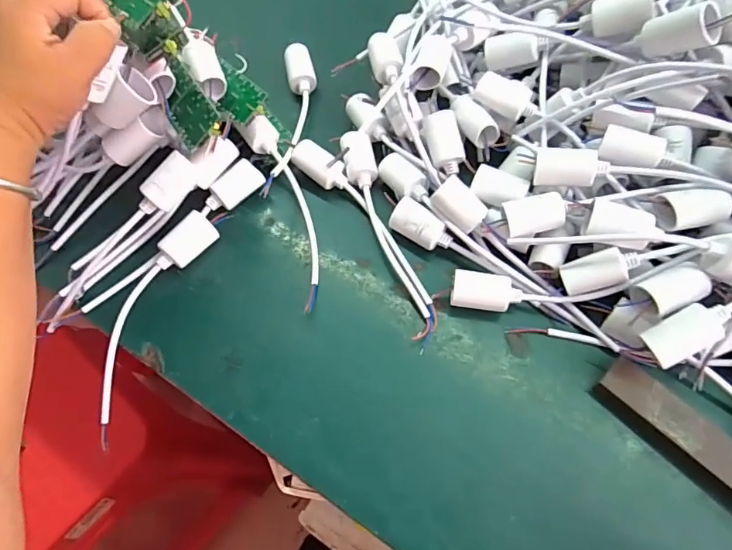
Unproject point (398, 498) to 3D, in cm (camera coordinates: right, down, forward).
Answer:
(2.3, 15.4, 33.7)

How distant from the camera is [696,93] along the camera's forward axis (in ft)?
1.20

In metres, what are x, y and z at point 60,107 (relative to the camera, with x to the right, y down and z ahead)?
(-0.190, -0.104, 0.303)

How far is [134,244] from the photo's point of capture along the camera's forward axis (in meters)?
0.42

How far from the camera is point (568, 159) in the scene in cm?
38.8

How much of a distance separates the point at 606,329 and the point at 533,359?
0.06 m

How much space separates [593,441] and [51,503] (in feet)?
2.04

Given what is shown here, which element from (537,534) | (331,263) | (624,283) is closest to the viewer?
(537,534)

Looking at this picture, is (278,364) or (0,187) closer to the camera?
(0,187)

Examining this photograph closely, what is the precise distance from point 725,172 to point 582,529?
27.5cm

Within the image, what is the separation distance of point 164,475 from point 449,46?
82.6 centimetres

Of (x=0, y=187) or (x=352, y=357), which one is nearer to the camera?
(x=0, y=187)

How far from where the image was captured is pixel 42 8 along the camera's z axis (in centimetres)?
28.9

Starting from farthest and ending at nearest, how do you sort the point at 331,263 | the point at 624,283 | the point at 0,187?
the point at 331,263, the point at 624,283, the point at 0,187

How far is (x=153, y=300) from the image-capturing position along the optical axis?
16.15 inches

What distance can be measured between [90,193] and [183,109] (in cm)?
14.4

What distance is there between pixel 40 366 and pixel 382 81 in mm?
513

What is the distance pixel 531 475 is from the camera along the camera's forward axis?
0.34 m

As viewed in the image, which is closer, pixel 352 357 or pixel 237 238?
pixel 352 357

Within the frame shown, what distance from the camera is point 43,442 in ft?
1.94

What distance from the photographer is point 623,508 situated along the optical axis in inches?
12.87

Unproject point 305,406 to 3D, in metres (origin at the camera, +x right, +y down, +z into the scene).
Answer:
(-0.046, 0.100, 0.371)

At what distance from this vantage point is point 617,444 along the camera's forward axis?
0.34 m
